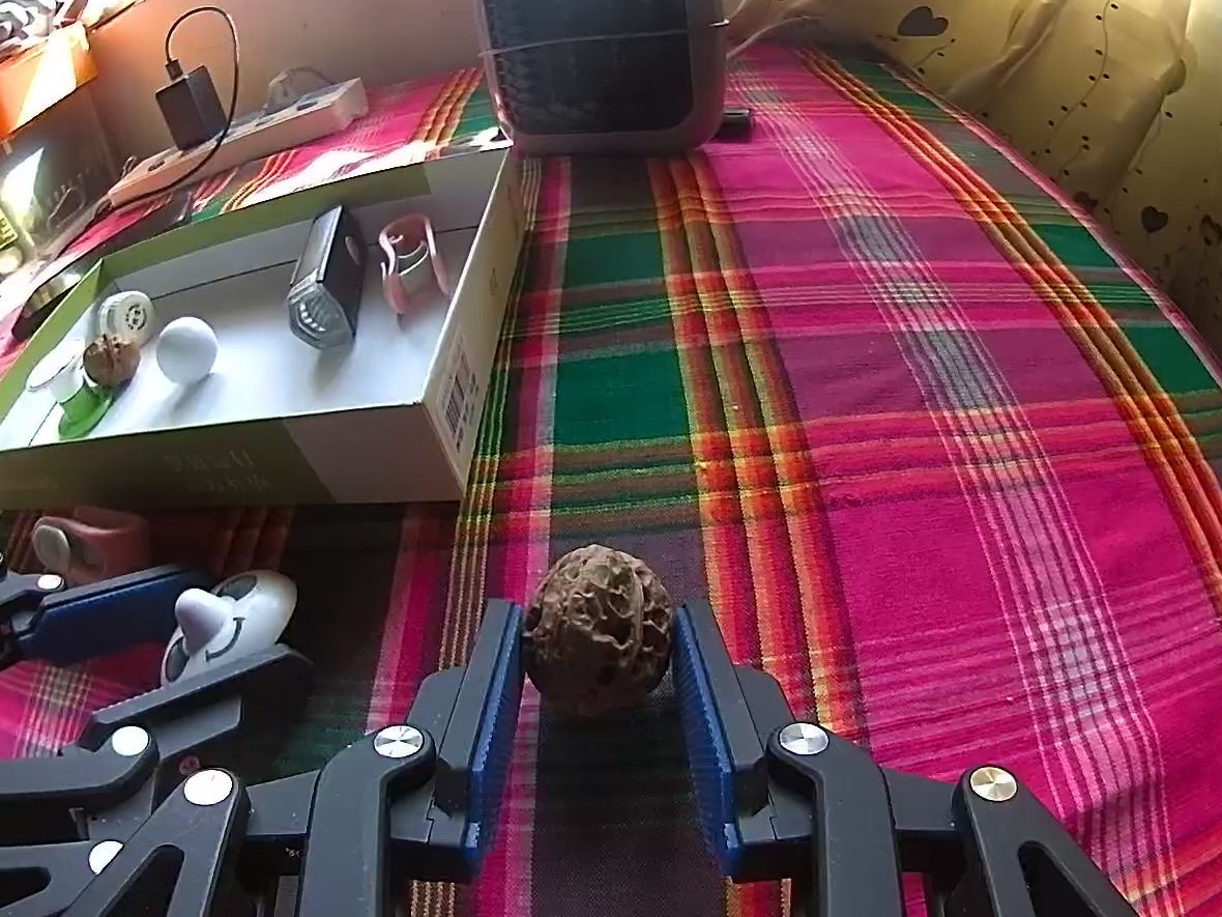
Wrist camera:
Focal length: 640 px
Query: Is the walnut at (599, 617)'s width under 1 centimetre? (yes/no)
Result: no
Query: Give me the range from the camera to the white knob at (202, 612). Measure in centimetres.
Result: 12.1
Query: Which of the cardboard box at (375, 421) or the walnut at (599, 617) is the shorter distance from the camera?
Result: walnut
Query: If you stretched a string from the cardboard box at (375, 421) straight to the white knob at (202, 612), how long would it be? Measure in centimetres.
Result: 6.0
